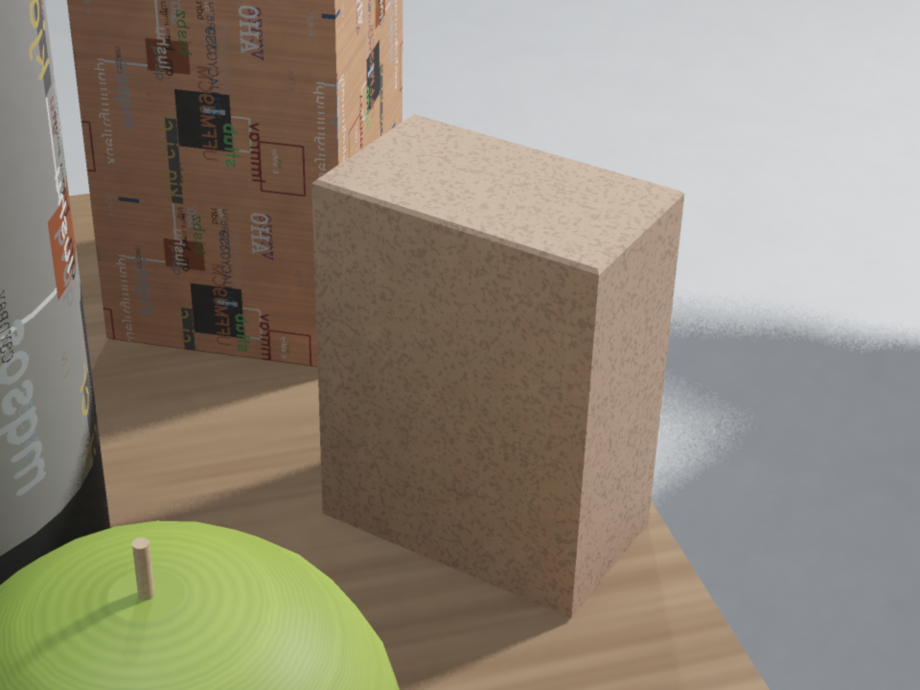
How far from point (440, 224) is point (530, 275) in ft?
0.07

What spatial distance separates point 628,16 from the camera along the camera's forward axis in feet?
7.55

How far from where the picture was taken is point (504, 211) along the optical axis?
32.0 cm

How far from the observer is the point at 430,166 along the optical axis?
33.5 centimetres

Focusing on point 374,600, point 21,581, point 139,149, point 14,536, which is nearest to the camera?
point 21,581

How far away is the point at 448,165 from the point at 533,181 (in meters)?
0.02

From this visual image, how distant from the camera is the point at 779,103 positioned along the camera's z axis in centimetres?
207.4

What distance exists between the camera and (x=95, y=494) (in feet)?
1.08

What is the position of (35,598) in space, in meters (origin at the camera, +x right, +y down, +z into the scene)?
(-0.065, 0.039, 0.249)

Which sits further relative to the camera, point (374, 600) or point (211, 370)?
point (211, 370)

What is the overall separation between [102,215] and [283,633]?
0.20 metres

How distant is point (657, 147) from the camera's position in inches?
77.37

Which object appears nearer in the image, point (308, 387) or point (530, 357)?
point (530, 357)

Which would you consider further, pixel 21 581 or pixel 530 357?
pixel 530 357

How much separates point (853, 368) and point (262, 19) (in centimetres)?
128.0

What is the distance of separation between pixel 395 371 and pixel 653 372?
0.06 metres

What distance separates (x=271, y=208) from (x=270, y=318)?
33 millimetres

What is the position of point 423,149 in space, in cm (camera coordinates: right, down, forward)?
(-0.8, -4.1, 34.1)

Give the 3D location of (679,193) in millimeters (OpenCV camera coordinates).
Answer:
(44, -30, 328)

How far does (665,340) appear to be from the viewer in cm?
34.7

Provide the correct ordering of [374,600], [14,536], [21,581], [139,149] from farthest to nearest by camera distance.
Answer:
[139,149] → [374,600] → [14,536] → [21,581]

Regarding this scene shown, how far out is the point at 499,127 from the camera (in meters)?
2.00

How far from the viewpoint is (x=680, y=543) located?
4.453ft
